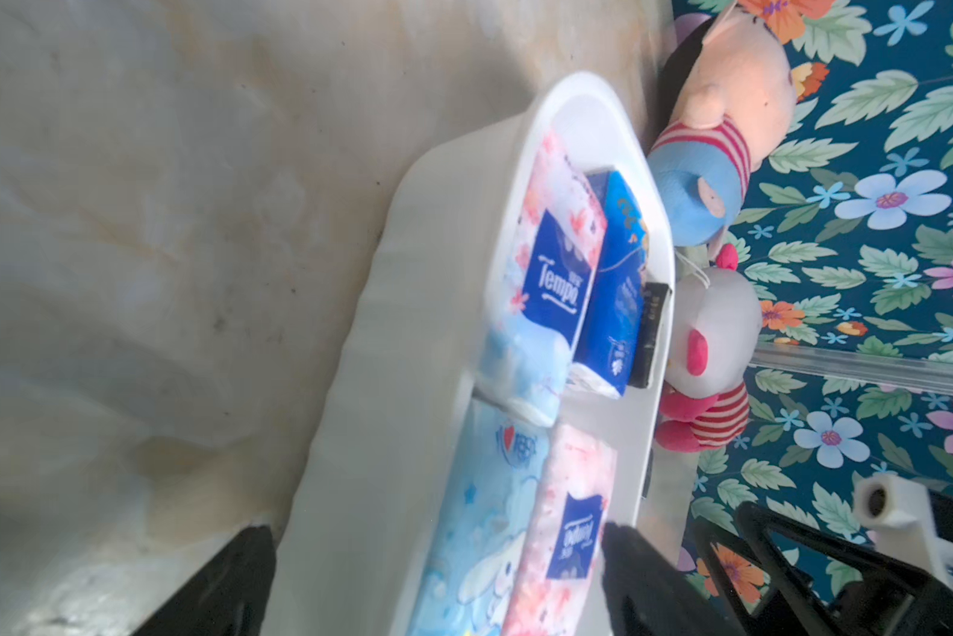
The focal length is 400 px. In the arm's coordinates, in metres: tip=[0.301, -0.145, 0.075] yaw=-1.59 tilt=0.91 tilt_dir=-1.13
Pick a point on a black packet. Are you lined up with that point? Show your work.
Black packet: pixel (652, 336)
Spot straight below the gripper: (448, 546)
Error right in the picture ≈ 0.124 m
Error up in the picture ≈ 0.033 m
Picture right, in the arm's axes = (cos(yaw), sin(yaw)) = (cos(-1.59), sin(-1.59)) = (-0.019, -1.000)
Picture up, in the arm's axes = (-sin(yaw), cos(yaw)) = (1.000, -0.019)
Move = error right × picture right + error up × picture up = 0.124 × (-0.019, -1.000) + 0.033 × (1.000, -0.019) = (0.031, -0.125) m
Goal = tip + move = (0.301, -0.145) + (0.031, -0.125) = (0.332, -0.270) m
Distance to move = √(0.031² + (-0.125)²) = 0.129 m
Lined up (within 0.02 m)? 0.129 ≥ 0.02, so no
